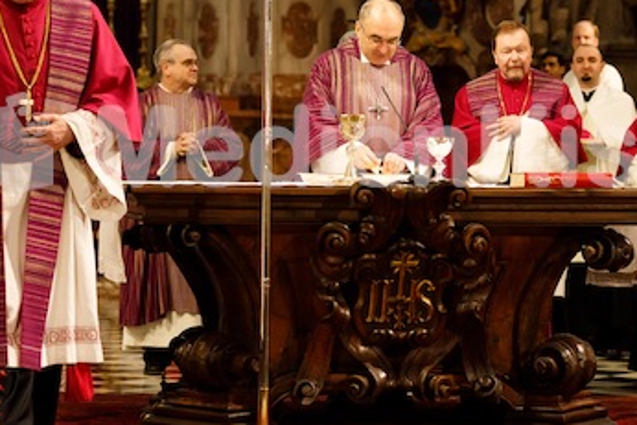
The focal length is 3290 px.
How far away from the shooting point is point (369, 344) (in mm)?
12657

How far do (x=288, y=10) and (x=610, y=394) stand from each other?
15.4 metres

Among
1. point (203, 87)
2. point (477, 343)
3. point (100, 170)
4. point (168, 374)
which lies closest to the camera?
point (100, 170)

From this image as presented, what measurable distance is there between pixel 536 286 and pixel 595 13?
17.5 meters

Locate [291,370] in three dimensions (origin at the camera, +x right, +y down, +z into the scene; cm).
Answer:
(-10, 61, 1271)

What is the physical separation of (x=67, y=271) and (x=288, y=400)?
1.83 m

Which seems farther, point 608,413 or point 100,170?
point 608,413

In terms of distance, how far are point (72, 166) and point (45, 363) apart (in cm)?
66

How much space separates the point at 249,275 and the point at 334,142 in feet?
4.80

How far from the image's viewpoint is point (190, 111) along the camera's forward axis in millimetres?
17414

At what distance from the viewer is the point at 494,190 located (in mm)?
12579

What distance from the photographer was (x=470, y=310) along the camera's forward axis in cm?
1260

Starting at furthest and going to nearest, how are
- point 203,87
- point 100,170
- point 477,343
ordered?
point 203,87, point 477,343, point 100,170

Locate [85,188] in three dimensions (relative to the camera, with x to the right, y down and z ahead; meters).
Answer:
(-0.77, -0.08, 10.85)

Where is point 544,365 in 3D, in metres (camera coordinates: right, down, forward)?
(0.86, 0.58, 12.59)

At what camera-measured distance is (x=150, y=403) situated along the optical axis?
13755mm

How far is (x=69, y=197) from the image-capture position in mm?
10917

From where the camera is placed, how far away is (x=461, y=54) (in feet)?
106

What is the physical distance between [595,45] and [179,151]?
3.63 metres

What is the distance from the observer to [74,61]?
11.0 metres

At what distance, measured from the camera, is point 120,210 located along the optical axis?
1091cm

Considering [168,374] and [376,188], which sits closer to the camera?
[376,188]
